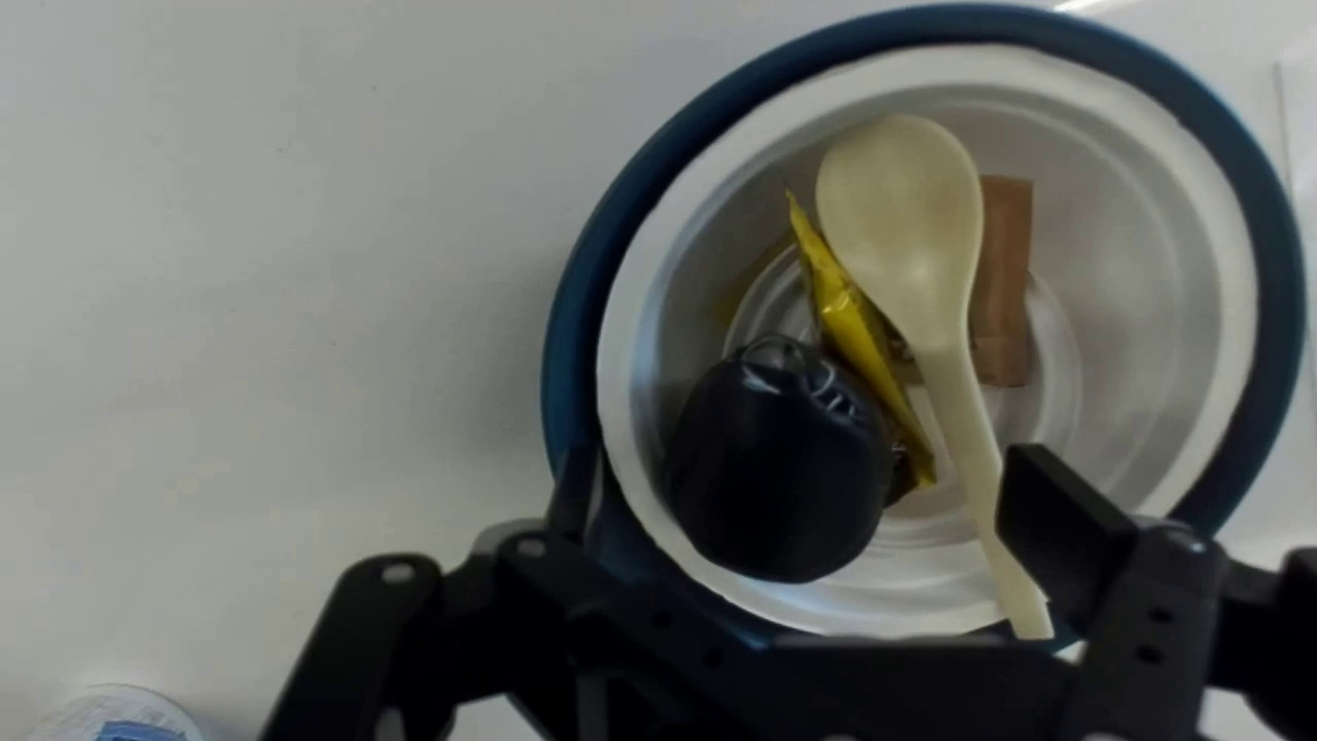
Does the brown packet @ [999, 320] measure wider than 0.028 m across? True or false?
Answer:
false
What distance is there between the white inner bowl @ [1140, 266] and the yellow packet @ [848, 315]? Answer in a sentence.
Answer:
Between the white inner bowl @ [1140, 266] and the yellow packet @ [848, 315], the distance is 0.070 m.
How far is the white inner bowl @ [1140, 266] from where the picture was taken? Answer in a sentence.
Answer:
Seen from the camera, the white inner bowl @ [1140, 266] lies at a depth of 0.180 m.
